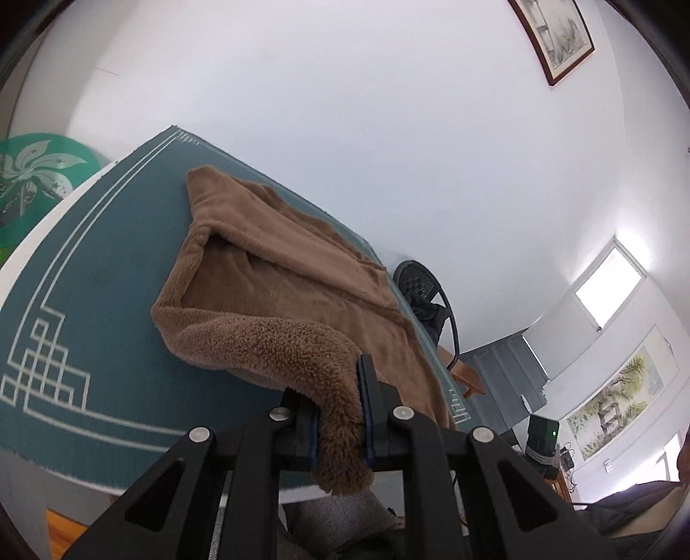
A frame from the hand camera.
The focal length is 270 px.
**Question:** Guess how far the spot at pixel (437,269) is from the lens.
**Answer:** About 119.4 centimetres

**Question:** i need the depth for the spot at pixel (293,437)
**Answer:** About 7.4 centimetres

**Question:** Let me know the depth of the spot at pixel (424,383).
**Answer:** About 44.1 centimetres

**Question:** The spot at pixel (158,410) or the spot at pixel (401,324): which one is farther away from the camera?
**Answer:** The spot at pixel (401,324)

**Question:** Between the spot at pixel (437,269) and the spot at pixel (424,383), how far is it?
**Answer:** About 85.6 centimetres

